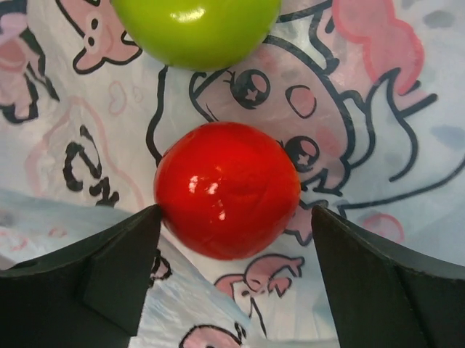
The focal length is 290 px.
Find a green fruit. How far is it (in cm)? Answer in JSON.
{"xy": [196, 25], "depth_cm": 11.2}
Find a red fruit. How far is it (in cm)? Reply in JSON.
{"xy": [227, 190], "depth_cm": 13.5}
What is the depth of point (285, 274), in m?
0.204
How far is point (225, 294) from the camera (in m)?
0.225
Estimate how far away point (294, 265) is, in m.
0.200
